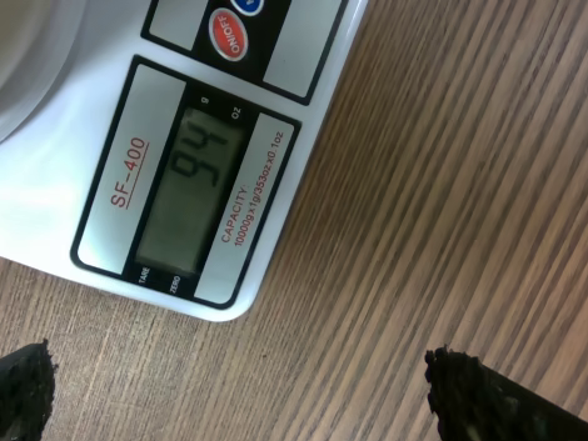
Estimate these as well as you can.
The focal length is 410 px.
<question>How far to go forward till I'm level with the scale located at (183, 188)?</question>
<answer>51 millimeters</answer>
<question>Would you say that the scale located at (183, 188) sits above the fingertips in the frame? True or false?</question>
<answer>True</answer>
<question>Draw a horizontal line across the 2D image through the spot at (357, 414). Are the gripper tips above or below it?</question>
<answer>Above</answer>
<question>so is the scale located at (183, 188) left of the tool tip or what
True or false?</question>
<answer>True</answer>
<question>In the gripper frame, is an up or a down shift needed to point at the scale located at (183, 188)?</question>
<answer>Up</answer>
